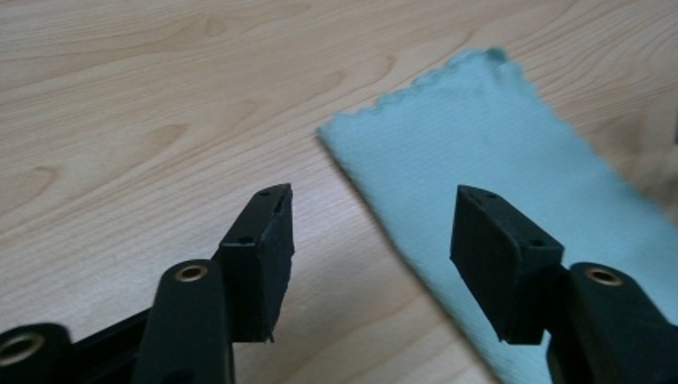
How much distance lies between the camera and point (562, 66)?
215 mm

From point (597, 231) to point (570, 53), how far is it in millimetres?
131

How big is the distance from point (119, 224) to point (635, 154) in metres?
0.251

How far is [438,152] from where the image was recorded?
16.6cm

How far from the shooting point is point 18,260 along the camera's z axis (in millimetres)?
118

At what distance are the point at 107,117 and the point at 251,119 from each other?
0.202 feet

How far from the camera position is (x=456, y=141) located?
0.171 metres

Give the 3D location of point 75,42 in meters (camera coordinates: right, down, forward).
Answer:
(-0.129, -0.074, 0.169)

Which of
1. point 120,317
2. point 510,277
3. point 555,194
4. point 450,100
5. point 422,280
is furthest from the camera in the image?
point 450,100

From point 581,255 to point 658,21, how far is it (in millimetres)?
230

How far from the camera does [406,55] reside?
199 millimetres

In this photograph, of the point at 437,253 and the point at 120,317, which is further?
the point at 437,253

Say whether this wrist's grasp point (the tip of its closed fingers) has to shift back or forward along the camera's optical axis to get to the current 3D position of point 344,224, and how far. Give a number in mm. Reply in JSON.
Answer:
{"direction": "forward", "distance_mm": 28}

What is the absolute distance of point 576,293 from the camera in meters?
0.060

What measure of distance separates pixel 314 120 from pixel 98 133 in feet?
0.305

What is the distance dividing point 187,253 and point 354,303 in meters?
0.064

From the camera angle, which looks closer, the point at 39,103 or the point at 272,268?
the point at 272,268

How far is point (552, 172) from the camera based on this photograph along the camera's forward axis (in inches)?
6.71

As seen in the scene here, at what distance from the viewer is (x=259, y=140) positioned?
0.513ft

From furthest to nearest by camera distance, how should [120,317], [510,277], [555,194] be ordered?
[555,194], [120,317], [510,277]

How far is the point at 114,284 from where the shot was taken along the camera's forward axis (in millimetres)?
119

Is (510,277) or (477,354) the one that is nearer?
(510,277)

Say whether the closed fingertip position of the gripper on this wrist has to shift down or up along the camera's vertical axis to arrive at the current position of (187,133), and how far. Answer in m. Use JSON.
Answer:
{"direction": "up", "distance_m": 0.033}

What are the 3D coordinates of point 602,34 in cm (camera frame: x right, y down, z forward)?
(18.3, -11.0, 23.9)

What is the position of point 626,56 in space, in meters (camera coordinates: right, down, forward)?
(0.191, -0.091, 0.230)

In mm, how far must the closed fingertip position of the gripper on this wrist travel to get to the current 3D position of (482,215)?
41

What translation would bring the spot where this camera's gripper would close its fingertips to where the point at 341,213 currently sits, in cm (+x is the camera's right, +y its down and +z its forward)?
(-0.9, 0.1, 3.1)
